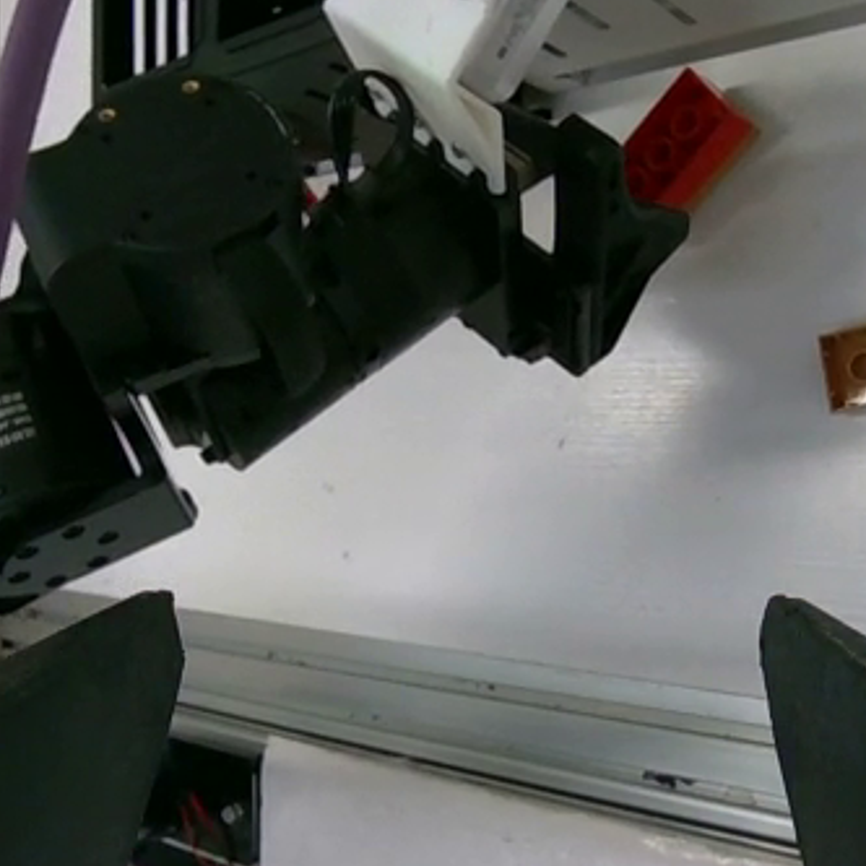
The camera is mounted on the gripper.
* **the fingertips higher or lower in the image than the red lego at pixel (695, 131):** lower
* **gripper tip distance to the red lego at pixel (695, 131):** 12.6 inches
